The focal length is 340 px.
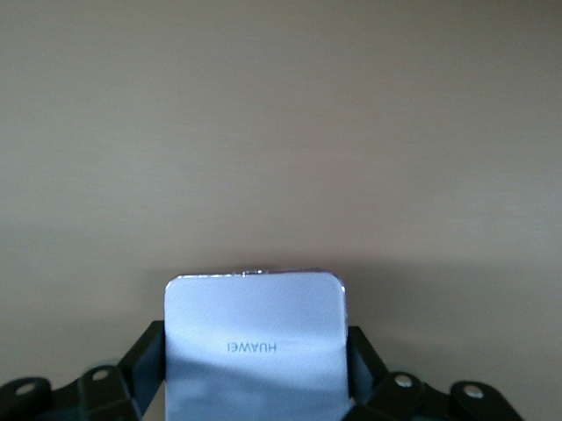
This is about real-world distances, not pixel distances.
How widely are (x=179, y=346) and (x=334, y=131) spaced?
12.7cm

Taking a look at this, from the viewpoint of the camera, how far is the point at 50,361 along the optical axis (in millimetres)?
170

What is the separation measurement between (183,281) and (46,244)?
8.9 cm

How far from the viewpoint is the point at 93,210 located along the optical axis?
0.175m

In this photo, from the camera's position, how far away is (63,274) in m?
0.173

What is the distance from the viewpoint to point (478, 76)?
0.598 ft

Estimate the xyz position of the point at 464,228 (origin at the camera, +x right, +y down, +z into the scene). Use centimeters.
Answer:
(9.5, 0.9, 17.7)

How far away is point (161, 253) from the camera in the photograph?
0.572 feet

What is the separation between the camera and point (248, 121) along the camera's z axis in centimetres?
17.9

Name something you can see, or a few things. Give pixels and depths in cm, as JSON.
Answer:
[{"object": "Huawei phone", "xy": [254, 342], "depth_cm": 13.5}]

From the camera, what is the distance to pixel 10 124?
17.8cm

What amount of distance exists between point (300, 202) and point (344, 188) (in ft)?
0.079

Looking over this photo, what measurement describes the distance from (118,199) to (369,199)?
13.1 cm

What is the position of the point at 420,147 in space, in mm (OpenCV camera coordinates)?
(73, -34, 179)

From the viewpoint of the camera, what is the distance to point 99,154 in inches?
6.99
